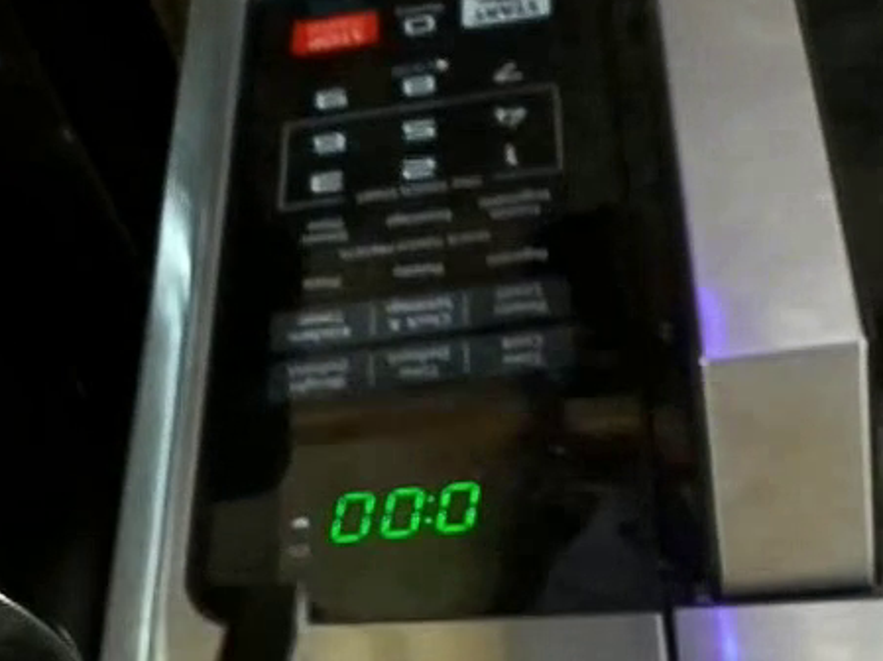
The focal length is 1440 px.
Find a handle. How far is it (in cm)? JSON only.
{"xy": [777, 292], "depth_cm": 21.7}
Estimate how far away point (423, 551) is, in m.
0.25
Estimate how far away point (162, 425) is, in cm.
27.0
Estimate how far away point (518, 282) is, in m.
0.28
